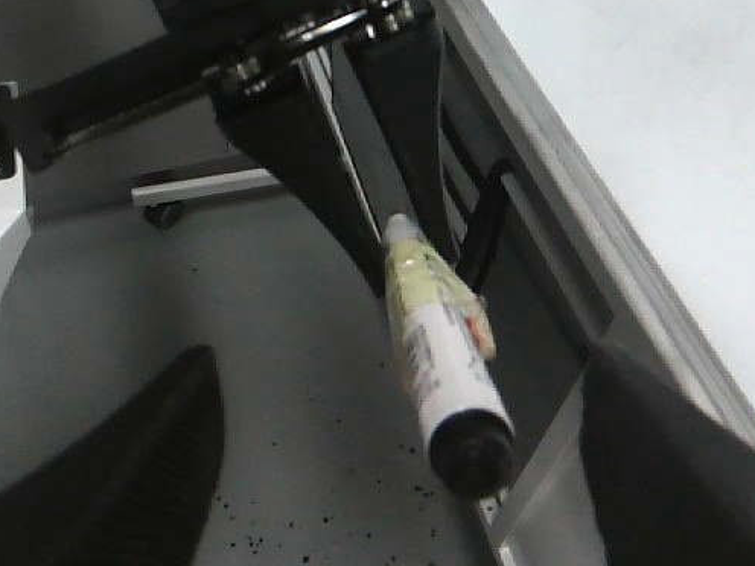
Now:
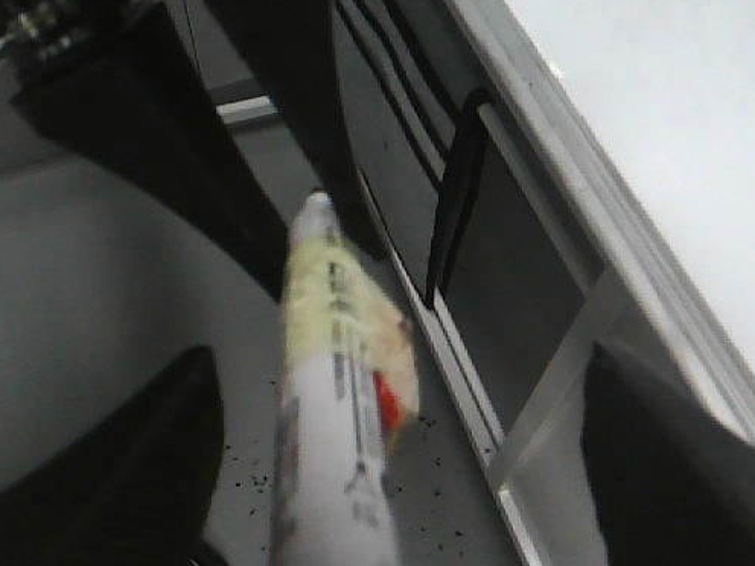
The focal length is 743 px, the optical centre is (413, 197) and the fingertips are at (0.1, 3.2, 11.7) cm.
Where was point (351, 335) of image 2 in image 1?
[448, 295]
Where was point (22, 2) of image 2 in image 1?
[239, 55]
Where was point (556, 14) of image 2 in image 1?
[580, 95]
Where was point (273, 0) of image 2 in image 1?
[398, 66]
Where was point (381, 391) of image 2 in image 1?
[471, 331]
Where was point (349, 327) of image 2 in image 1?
[446, 291]
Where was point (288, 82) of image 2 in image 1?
[404, 122]
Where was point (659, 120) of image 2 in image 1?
[667, 185]
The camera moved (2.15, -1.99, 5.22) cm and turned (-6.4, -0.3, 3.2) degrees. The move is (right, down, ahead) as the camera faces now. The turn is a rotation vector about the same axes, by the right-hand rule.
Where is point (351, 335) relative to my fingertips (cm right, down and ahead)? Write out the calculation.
Same point in image 1: (448, 295)
Lens distortion: small
Corrected for the turn = (448, 295) rotated by (6.4, 0.3, -3.2) degrees = (455, 209)
Disparity in y = 209 - 335 = -126 px
Pixels from centre = 209 - 197 = 12 px
Depth = (focal length * move down - pixels from centre * move ahead) / disparity = (743 * (-1.99) - 12 * 5.22) / (-126) = (-1478.57 - 62.64) / (-126) = -1541.21 / (-126) = 12.2 cm
Right of the camera = (x - centre x) * depth / focal length = (351 - 413) * 12.2 / 743 = -1.0 cm
Down from the camera = (y - centre y) * depth / focal length = (335 - 197) * 12.2 / 743 = 2.3 cm
Offset = (right, down, depth) - fingertips = (-1.0, 2.3, 12.2) - (0.1, 3.2, 11.7) = (-1.1, -0.9, 0.5) cm
Is that point where the fingertips would close? maybe
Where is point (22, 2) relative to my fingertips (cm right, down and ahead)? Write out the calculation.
Same point in image 1: (239, 55)
Lens distortion: small
Corrected for the turn = (239, 55) rotated by (6.4, 0.3, -3.2) degrees = (228, -23)
Disparity in x = 228 - 22 = 206 px
Pixels from centre = 228 - 413 = -185 px
Depth = (focal length * move right - pixels from centre * move ahead) / disparity = (743 * 2.15 - (-185) * 5.22) / 206 = (1597.45 - (-965.7)) / 206 = 2563.15 / 206 = 12.4 cm
Right of the camera = (x - centre x) * depth / focal length = (22 - 413) * 12.4 / 743 = -6.5 cm
Down from the camera = (y - centre y) * depth / focal length = (2 - 197) * 12.4 / 743 = -3.3 cm
Offset = (right, down, depth) - fingertips = (-6.5, -3.3, 12.4) - (0.1, 3.2, 11.7) = (-6.6, -6.5, 0.7) cm
Is that point where the fingertips would close? no
